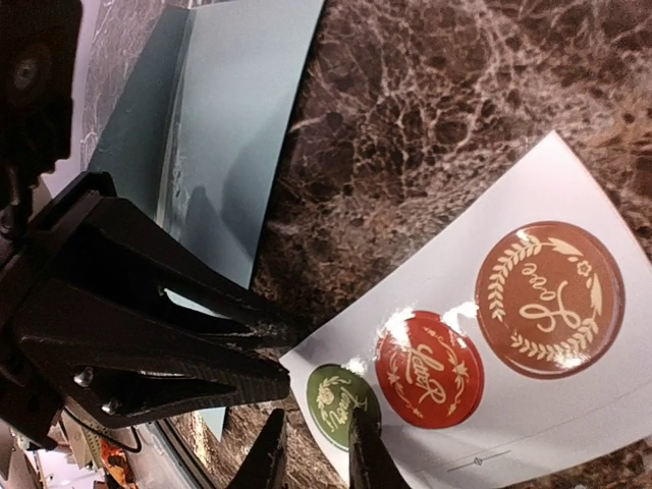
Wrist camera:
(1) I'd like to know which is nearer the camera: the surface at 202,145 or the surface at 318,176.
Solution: surface at 318,176
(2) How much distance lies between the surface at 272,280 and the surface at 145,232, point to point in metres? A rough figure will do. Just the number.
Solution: 0.05
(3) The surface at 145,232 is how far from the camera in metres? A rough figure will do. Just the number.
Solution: 0.10
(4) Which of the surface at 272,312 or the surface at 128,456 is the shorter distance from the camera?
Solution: surface at 272,312
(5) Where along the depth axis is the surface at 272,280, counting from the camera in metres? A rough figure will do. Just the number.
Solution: 0.12
